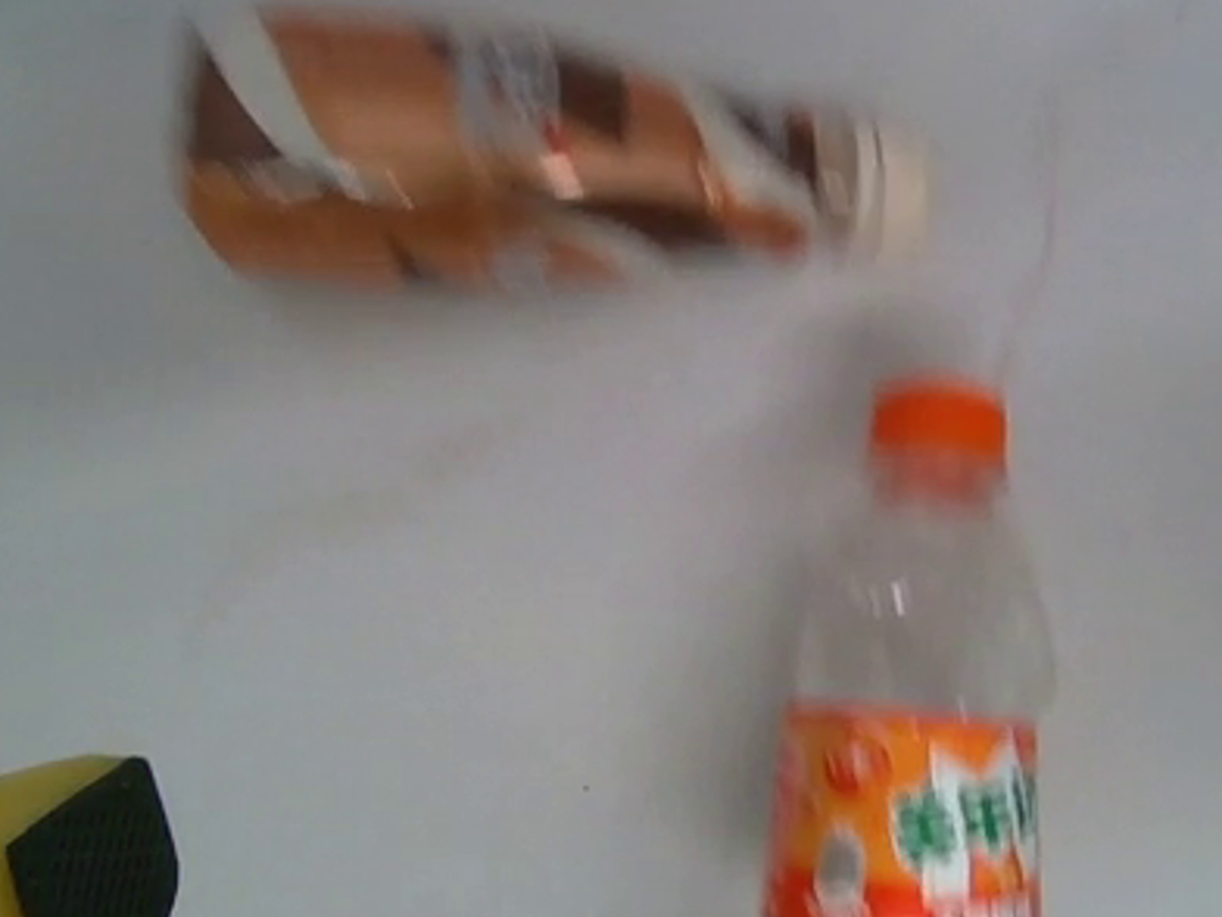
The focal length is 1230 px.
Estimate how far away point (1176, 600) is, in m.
0.293
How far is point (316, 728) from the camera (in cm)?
27.2
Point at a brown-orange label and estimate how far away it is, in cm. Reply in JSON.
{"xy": [908, 812], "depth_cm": 22.0}
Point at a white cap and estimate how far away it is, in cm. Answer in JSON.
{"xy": [893, 166], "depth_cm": 28.5}
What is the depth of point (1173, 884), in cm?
27.4
